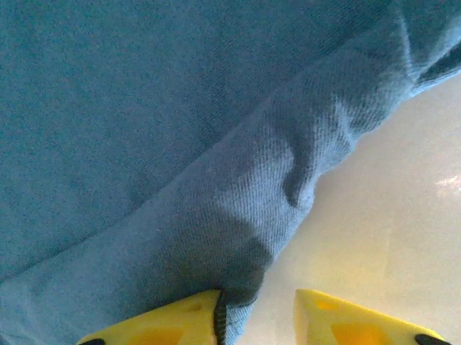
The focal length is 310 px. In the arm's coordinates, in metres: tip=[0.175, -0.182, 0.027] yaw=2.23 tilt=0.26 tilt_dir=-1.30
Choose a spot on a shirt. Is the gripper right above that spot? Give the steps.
Shirt: pixel (159, 142)
Spot straight below the gripper: (268, 279)
Offset right in the image ~ -0.030 m
Offset up in the image ~ 0.047 m
Image right, in the arm's axes = (cos(yaw), sin(yaw)) = (cos(2.23), sin(2.23)) = (-0.612, 0.790)
Image up, in the arm's axes = (-sin(yaw), cos(yaw)) = (-0.790, -0.612)
Move = offset right * image right + offset up * image up = -0.030 * (-0.612, 0.790) + 0.047 * (-0.790, -0.612) = (-0.019, -0.052) m
Target = tip + move = (0.175, -0.182) + (-0.019, -0.052) = (0.156, -0.234) m
Length of the move = sqrt((-0.019)**2 + (-0.052)**2) = 0.055 m
Lined up (within 0.02 m)? 0.055 >= 0.02, so no
